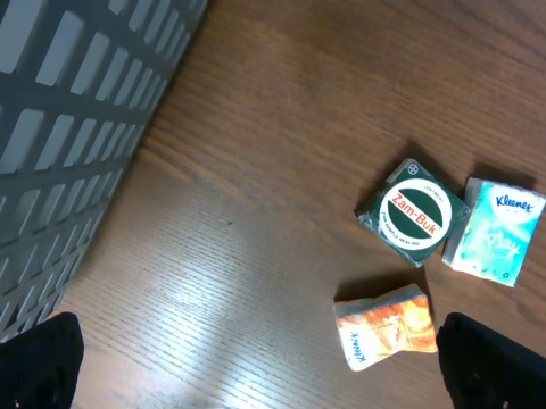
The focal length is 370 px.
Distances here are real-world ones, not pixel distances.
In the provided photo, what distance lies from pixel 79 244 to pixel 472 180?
0.314 meters

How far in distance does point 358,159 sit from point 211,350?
0.215 metres

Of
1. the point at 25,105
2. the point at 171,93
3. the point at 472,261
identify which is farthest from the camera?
the point at 171,93

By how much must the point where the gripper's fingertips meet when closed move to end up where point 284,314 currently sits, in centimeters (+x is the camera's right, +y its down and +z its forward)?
(1.6, 6.4, 23.4)

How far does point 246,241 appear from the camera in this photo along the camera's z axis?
0.323 metres

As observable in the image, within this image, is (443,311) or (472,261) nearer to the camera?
(472,261)

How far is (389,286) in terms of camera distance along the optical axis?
0.324 meters

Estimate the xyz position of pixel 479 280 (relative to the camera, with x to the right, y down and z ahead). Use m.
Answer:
(0.176, 0.065, 0.322)

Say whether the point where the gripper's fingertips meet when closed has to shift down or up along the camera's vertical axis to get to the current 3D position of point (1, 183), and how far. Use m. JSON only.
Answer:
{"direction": "up", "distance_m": 0.042}

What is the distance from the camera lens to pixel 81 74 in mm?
157

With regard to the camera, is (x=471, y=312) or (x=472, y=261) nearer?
(x=472, y=261)

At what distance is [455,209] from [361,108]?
0.109 m

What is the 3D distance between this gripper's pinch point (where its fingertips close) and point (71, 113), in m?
0.136

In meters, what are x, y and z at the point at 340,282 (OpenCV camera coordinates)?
(0.059, 0.068, 0.325)

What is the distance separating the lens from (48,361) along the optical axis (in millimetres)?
82

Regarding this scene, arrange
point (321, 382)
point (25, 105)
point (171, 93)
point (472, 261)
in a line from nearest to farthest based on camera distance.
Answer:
point (25, 105) → point (472, 261) → point (171, 93) → point (321, 382)

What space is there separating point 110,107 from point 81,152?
3.1 centimetres

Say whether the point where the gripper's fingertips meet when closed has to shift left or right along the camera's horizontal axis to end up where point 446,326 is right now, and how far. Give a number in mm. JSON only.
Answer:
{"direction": "right", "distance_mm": 48}

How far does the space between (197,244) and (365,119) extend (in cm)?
17.9

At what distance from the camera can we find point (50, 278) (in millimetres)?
249

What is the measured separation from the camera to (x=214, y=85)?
12.19 inches

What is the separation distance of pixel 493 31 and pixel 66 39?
31.2cm

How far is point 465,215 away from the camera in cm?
29.3

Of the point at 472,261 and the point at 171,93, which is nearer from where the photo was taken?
the point at 472,261

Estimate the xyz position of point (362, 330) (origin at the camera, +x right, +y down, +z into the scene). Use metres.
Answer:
(0.070, 0.099, 0.295)

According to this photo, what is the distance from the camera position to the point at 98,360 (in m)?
0.338

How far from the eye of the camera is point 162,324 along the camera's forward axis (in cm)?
33.3
